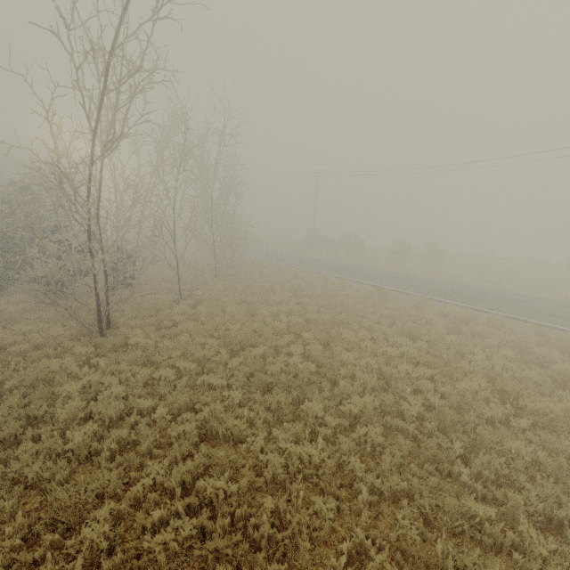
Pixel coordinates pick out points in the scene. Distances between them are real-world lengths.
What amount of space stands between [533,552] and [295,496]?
141 inches

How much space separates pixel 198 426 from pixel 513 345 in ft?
38.8

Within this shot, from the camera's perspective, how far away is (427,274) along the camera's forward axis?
90.0 feet

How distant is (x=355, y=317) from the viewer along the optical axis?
14.0 m

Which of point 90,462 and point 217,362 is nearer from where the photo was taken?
point 90,462

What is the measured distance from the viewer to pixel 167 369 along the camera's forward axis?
8.09 meters

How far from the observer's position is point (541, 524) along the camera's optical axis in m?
4.74

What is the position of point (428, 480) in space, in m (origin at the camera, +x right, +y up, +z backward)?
(2.61, -3.54, -5.16)

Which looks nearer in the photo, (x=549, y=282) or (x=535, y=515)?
(x=535, y=515)

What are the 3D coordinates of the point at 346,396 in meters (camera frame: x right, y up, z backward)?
(1.69, -3.05, -7.78)

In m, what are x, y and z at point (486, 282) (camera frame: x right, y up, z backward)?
(17.09, 0.19, -24.14)

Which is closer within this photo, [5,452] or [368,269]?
[5,452]

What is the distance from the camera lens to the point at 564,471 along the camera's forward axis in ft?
17.8

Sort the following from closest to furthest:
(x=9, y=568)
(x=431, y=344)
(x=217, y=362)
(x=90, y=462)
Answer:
(x=9, y=568) → (x=90, y=462) → (x=217, y=362) → (x=431, y=344)

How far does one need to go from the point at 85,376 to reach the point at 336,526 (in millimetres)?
7591

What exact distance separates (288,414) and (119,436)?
3.72 metres

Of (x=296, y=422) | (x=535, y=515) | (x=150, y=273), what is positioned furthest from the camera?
(x=150, y=273)

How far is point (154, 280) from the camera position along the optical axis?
806 inches

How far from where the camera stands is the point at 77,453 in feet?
18.7

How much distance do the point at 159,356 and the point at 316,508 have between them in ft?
22.0

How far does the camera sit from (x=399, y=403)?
711cm

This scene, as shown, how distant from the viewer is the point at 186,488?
5176 mm

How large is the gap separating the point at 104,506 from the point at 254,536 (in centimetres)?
237
